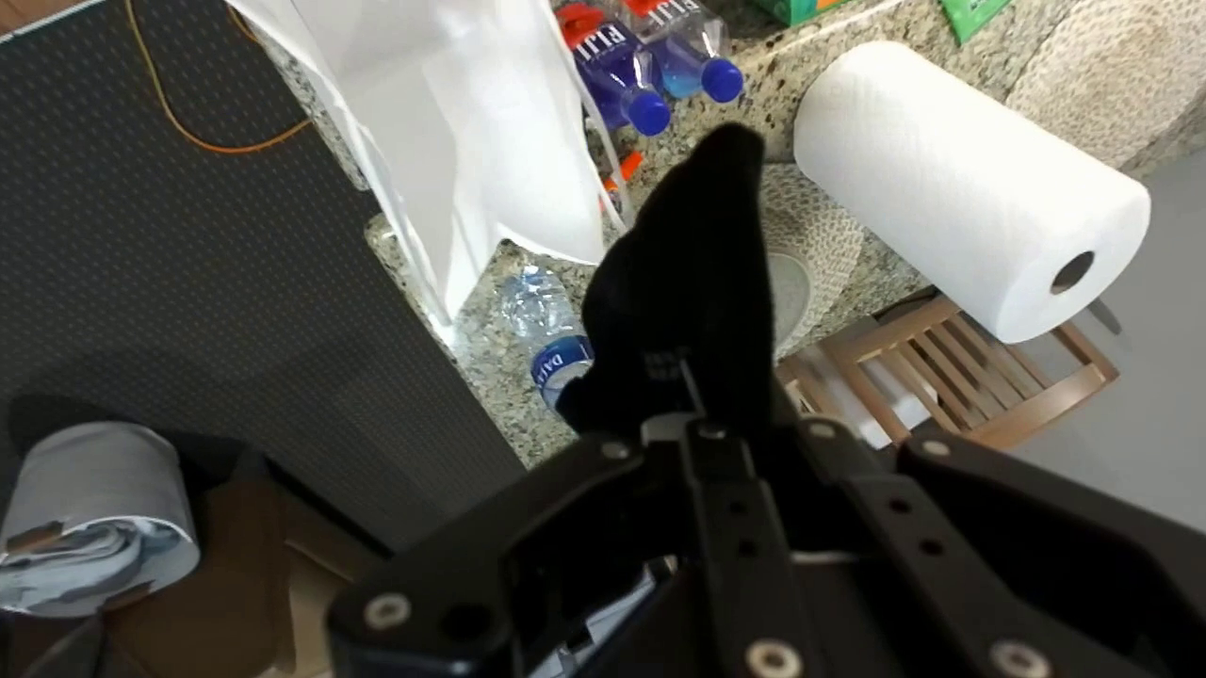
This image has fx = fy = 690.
I'd like the real length of the paper towel roll at (1011, 217), please. (in cm)
=> around 30.6 cm
Looking at this photo, what's the depth of the paper towel roll at (1011, 217) (cm)?
=> 51.3 cm, roughly.
